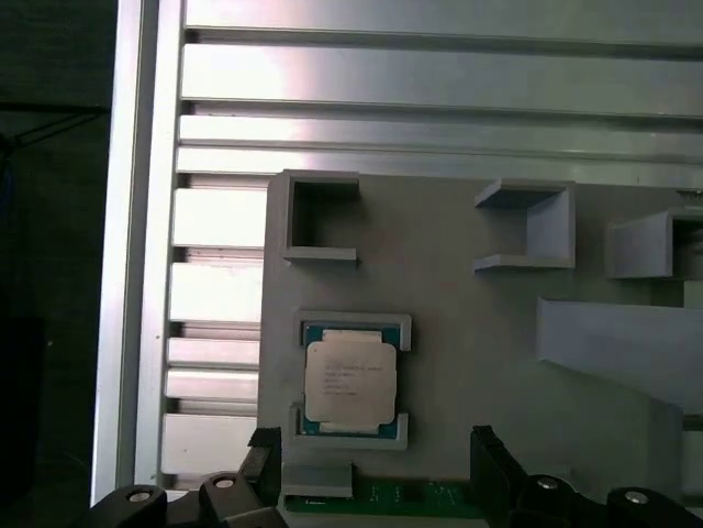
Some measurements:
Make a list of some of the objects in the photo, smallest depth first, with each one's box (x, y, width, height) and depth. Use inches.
green circuit board: [284, 477, 199, 42], 8.0 in
gray plastic fixture plate: [258, 174, 424, 324], 8.7 in

